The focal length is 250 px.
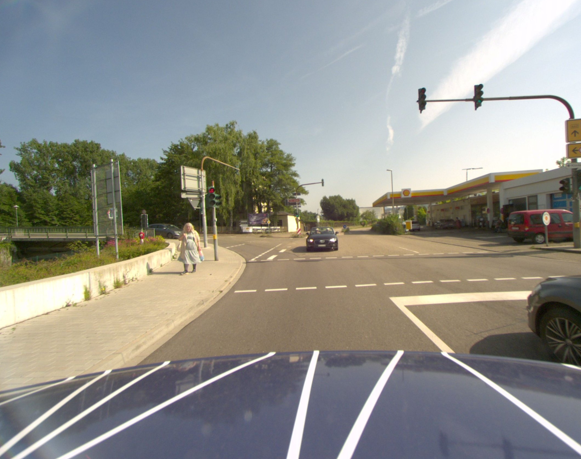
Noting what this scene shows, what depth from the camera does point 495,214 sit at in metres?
25.2

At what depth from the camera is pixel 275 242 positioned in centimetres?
2332

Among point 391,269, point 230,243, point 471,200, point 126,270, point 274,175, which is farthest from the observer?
point 274,175

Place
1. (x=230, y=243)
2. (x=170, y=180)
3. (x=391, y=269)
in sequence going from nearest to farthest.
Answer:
(x=391, y=269), (x=230, y=243), (x=170, y=180)

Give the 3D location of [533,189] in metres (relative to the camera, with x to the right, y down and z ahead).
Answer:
(18.46, -3.04, 16.95)

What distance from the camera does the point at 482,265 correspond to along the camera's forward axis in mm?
7718

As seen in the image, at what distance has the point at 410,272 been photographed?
7.34 metres

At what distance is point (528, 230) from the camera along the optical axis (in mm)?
11664

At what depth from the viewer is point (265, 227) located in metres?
39.5

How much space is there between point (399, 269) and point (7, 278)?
9854 mm

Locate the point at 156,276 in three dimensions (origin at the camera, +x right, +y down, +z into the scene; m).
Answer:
(-4.36, 1.54, 8.78)

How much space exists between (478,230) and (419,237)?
7635 millimetres

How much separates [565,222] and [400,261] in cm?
995

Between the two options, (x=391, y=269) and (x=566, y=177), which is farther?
(x=566, y=177)

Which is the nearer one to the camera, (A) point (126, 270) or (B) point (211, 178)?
(A) point (126, 270)

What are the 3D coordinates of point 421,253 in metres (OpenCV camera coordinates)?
(6.34, 1.14, 11.40)

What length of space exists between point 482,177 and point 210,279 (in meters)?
25.7

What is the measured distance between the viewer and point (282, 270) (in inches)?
356

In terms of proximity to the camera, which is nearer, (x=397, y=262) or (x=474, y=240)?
(x=397, y=262)

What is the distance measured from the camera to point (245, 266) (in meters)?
10.7

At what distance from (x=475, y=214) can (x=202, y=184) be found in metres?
33.3

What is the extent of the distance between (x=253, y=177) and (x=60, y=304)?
111 feet

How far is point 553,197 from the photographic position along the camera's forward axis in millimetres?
15709
